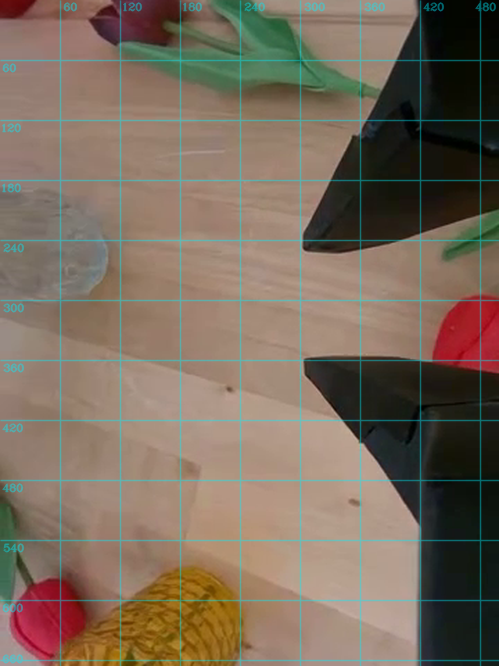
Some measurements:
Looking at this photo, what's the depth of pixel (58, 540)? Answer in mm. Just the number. 276
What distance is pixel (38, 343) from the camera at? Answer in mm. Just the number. 285
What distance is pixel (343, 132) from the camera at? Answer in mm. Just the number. 221
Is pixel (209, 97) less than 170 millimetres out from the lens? No
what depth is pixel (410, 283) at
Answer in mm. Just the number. 208
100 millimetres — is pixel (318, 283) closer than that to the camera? No
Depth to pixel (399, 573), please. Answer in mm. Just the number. 206
